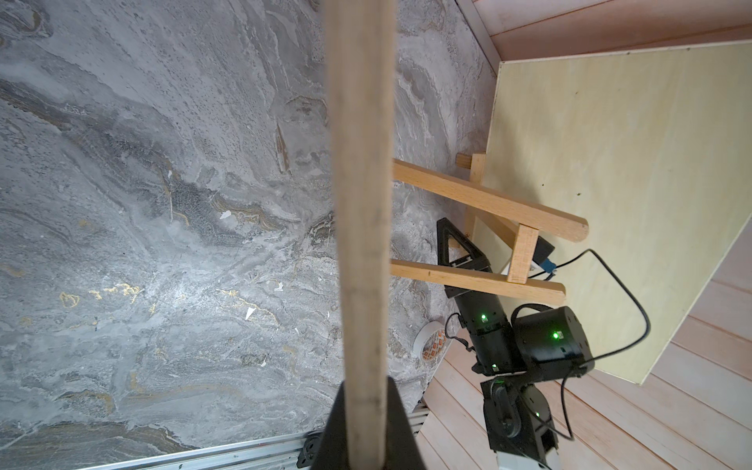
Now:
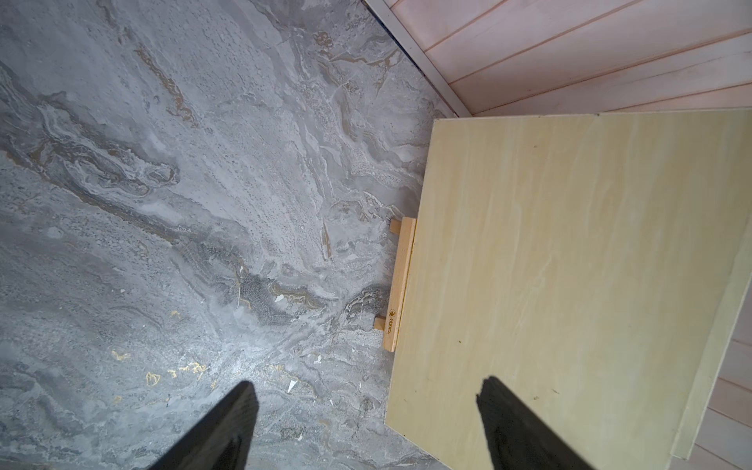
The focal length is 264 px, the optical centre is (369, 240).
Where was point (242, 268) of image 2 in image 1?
[171, 173]
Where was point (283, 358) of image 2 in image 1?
[237, 283]
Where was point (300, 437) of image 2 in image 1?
[263, 363]
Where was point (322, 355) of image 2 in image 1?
[284, 282]
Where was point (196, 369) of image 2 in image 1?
[127, 291]
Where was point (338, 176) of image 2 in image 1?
[295, 62]
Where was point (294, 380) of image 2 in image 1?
[252, 307]
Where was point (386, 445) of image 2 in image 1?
hidden
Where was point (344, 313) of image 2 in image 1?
[308, 237]
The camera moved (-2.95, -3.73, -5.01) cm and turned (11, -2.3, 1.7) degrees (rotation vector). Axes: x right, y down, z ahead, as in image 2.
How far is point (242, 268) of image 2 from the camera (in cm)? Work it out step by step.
Same point in image 1: (171, 173)
Lens distortion: small
Without the rotation = (171, 173) rotated by (-11, 2.3, -1.7) degrees = (191, 232)
Disparity in x = 191 - 242 = -51 px
Pixels from centre = 191 - 369 = -178 px
Depth = (focal length * move right - pixels from centre * move ahead) / disparity = (264 * (-2.95) - (-178) * (-5.01)) / (-51) = (-778.8 - 891.78) / (-51) = -1670.58 / (-51) = 32.8 cm
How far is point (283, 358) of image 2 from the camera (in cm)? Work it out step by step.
Same point in image 1: (237, 283)
Lens distortion: small
Without the rotation = (237, 283) rotated by (-11, 2.3, -1.7) degrees = (246, 340)
Disparity in x = 246 - 283 = -37 px
Pixels from centre = 246 - 369 = -123 px
Depth = (focal length * move right - pixels from centre * move ahead) / disparity = (264 * (-2.95) - (-123) * (-5.01)) / (-37) = (-778.8 - 616.23) / (-37) = -1395.03 / (-37) = 37.7 cm
